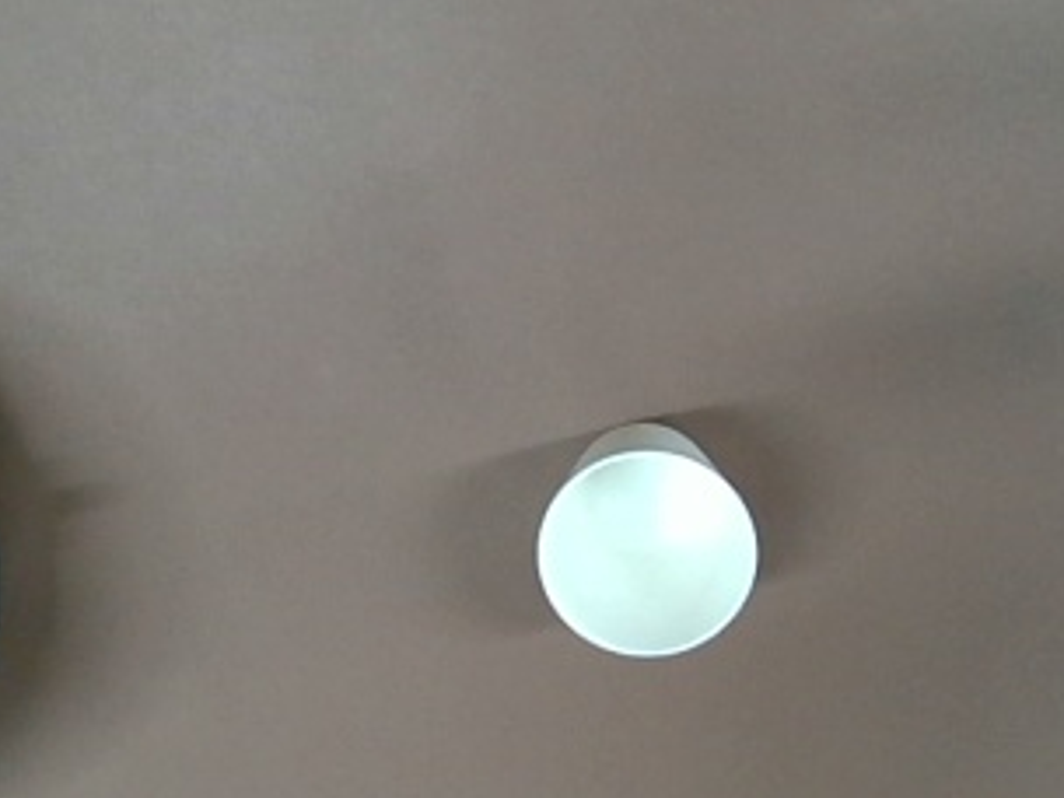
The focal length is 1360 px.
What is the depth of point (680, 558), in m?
0.482
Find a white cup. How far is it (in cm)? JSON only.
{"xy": [642, 537], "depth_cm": 48.3}
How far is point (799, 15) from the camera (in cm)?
51.1
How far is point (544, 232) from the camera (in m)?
0.540
